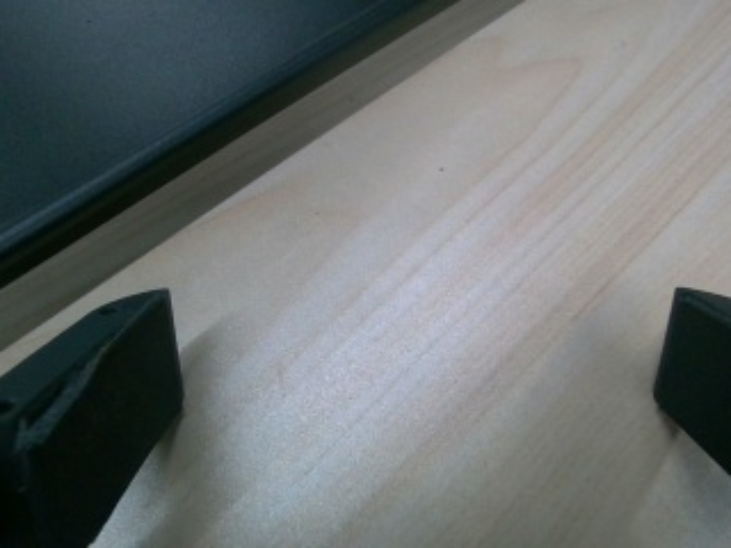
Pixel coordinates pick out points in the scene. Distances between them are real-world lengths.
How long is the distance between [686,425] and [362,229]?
8.5cm

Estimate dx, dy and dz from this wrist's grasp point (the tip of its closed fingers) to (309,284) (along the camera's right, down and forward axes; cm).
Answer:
(-2.5, -0.5, 1.5)

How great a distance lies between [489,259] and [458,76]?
0.228 feet

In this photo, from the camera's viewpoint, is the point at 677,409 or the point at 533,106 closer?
the point at 677,409

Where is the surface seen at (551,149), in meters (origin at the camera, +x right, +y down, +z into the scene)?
(0.055, -0.037, 0.145)

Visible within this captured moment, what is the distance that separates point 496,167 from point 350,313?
60mm

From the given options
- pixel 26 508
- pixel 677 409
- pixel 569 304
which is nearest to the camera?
pixel 26 508

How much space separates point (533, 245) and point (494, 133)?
0.134 feet

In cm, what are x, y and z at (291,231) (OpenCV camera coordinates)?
(-2.0, -1.2, 13.6)

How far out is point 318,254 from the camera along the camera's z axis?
0.132 meters

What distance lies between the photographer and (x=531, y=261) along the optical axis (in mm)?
126

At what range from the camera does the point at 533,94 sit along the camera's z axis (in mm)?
155

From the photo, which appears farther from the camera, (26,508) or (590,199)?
(590,199)

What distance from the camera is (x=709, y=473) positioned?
0.087m

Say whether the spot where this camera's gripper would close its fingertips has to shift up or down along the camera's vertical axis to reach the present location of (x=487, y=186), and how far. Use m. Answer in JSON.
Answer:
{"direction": "up", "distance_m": 0.032}

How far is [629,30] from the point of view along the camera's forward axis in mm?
165

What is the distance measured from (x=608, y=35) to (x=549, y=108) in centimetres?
4.0

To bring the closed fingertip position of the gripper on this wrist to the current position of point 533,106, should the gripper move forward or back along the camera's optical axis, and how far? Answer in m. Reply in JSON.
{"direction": "forward", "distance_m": 0.040}

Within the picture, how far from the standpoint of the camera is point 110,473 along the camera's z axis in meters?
0.073

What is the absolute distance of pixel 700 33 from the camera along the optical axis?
0.534 feet

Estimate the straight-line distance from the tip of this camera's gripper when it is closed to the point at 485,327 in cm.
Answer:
1.9

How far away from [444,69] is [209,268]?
99 millimetres

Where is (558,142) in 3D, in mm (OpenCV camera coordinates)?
(57, -39, 146)

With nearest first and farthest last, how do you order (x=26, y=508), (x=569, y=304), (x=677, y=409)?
(x=26, y=508) → (x=677, y=409) → (x=569, y=304)

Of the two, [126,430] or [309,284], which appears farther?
[309,284]

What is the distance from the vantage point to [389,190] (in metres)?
0.140

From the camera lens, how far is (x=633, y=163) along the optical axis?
0.140 m
